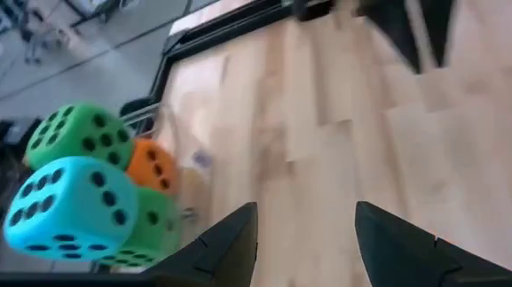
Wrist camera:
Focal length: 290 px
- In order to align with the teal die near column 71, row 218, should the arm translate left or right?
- That's left.
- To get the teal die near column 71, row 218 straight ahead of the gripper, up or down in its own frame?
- Shift down.
